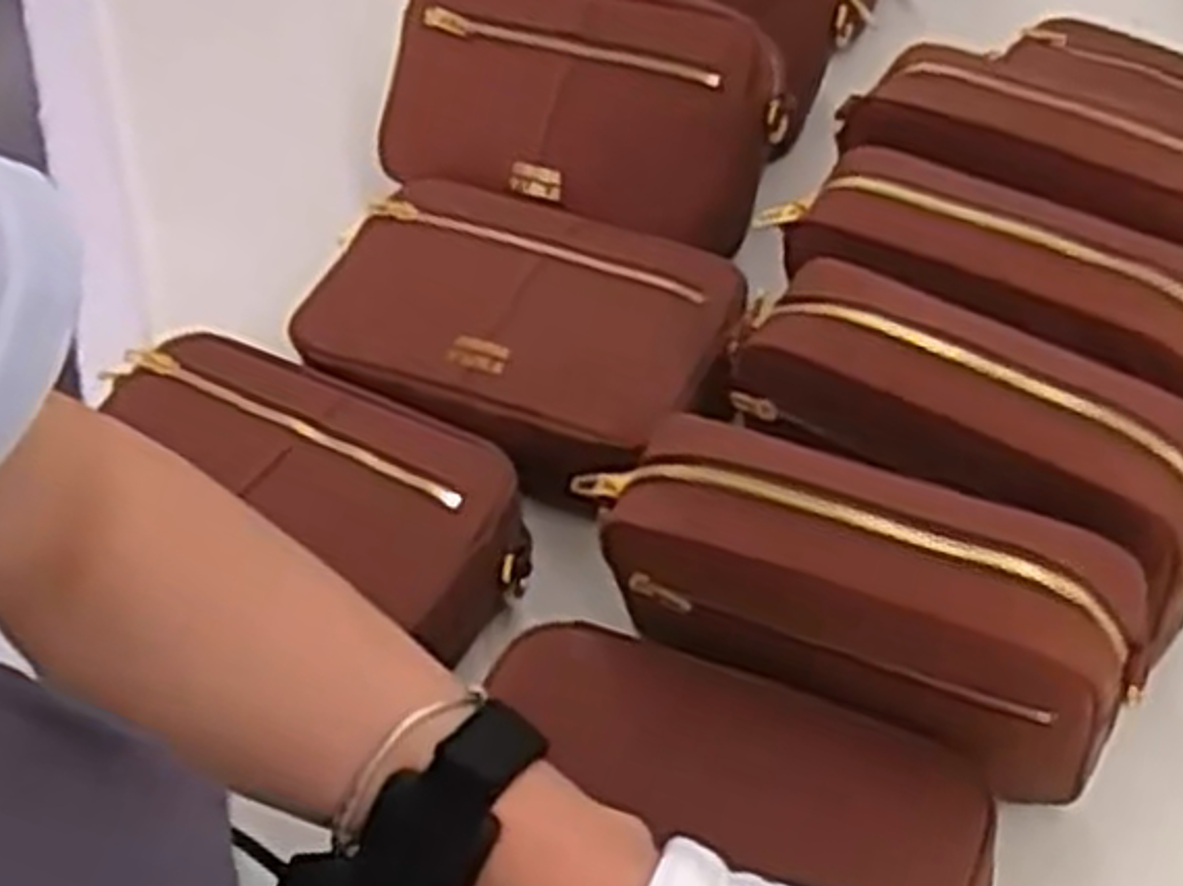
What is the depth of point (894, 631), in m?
0.510
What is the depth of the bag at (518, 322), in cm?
68.6
